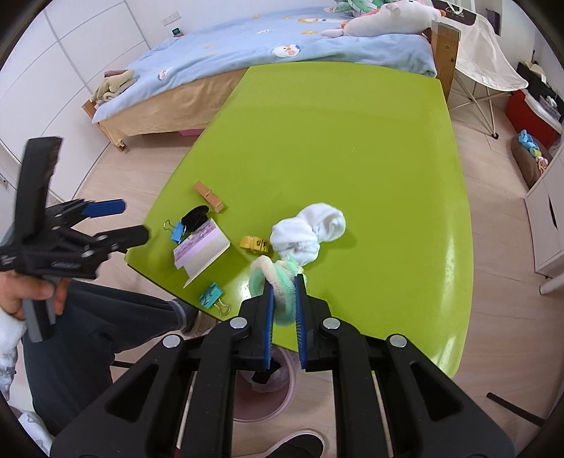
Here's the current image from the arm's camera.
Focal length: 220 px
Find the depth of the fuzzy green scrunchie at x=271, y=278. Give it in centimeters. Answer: 11.1
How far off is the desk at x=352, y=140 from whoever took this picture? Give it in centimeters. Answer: 27.2
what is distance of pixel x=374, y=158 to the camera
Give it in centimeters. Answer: 25.1
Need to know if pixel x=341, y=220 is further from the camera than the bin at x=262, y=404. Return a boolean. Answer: False
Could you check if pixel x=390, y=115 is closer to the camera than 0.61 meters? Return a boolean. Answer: True
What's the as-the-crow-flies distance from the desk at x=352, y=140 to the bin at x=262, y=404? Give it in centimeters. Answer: 53.2
